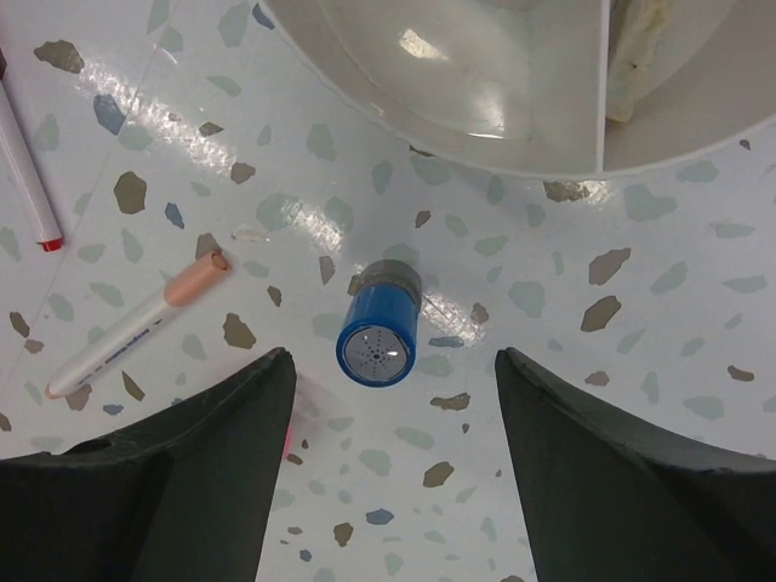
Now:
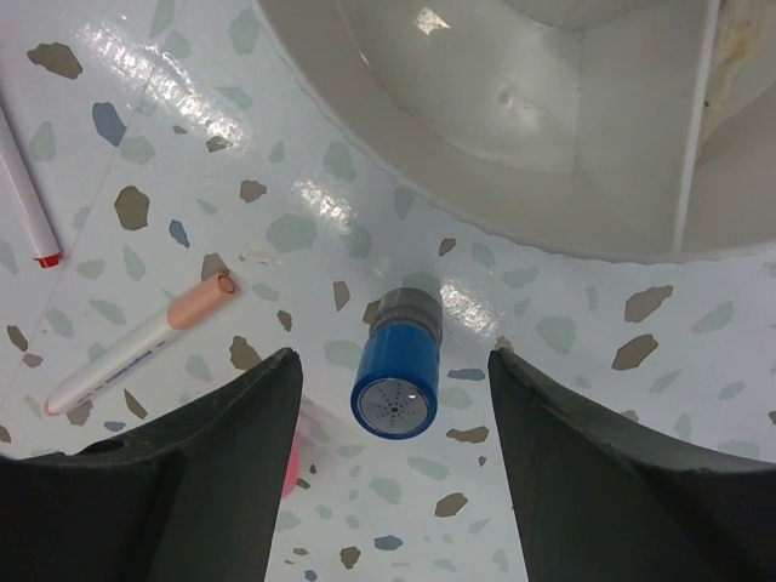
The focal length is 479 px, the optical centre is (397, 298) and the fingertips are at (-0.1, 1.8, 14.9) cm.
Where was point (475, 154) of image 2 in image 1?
[443, 124]
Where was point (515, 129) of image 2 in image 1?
[476, 100]
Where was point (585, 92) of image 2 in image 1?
[533, 65]
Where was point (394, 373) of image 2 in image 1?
[376, 321]
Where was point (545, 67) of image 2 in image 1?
[498, 45]
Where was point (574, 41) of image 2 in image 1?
[521, 21]
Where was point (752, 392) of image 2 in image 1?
[710, 347]
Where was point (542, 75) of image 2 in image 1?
[496, 53]
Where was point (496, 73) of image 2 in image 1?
[456, 52]
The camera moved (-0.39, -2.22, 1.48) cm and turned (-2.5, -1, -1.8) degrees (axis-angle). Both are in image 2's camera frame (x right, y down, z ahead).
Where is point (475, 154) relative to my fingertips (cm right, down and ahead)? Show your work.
Match in image 1: (443, 124)
Lens distortion: small
Corrected for the turn = (443, 124) rotated by (2.5, 1, 1.8) degrees = (458, 101)
Disparity in y = 101 - 154 = -53 px
Pixels from centre = 101 - 298 = -197 px
Depth = (focal length * move down - pixels from centre * move ahead) / disparity = (479 * (-2.22) - (-197) * 1.48) / (-53) = (-1063.38 - (-291.56)) / (-53) = -771.82 / (-53) = 14.6 cm
Right of the camera = (x - centre x) * depth / focal length = (475 - 397) * 14.6 / 479 = 2.4 cm
Down from the camera = (y - centre y) * depth / focal length = (154 - 298) * 14.6 / 479 = -4.4 cm
Offset = (right, down, depth) - fingertips = (2.4, -4.4, 14.6) - (-0.1, 1.8, 14.9) = (2.5, -6.2, -0.3) cm
Between the fingers? no
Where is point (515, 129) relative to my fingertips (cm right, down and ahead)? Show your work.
Match in image 1: (476, 100)
Lens distortion: small
Corrected for the turn = (476, 100) rotated by (2.5, 1, 1.8) degrees = (493, 77)
Disparity in y = 77 - 129 = -52 px
Pixels from centre = 77 - 298 = -221 px
Depth = (focal length * move down - pixels from centre * move ahead) / disparity = (479 * (-2.22) - (-221) * 1.48) / (-52) = (-1063.38 - (-327.08)) / (-52) = -736.3 / (-52) = 14.2 cm
Right of the camera = (x - centre x) * depth / focal length = (515 - 397) * 14.2 / 479 = 3.5 cm
Down from the camera = (y - centre y) * depth / focal length = (129 - 298) * 14.2 / 479 = -5.0 cm
Offset = (right, down, depth) - fingertips = (3.5, -5.0, 14.2) - (-0.1, 1.8, 14.9) = (3.6, -6.8, -0.7) cm
Between the fingers? no
